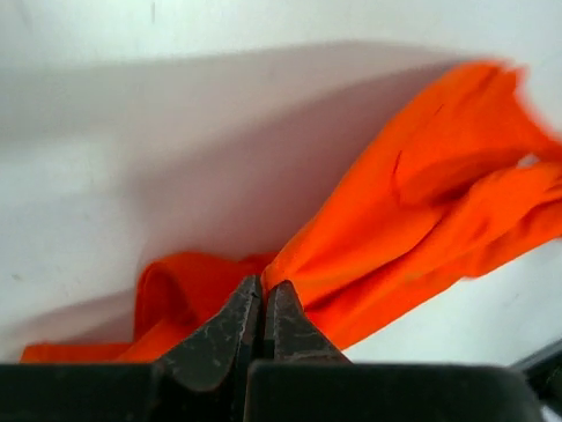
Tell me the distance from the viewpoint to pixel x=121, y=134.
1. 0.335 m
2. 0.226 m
2
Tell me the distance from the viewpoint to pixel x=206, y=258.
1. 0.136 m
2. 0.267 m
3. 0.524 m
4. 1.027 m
2
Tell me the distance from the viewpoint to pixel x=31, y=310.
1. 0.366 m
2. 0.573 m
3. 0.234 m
3
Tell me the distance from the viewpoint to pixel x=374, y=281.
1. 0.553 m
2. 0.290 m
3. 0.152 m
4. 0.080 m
2
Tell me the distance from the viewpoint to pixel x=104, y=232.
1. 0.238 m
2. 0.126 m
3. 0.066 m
1
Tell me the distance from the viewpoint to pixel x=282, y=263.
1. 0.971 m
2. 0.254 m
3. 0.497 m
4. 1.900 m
2
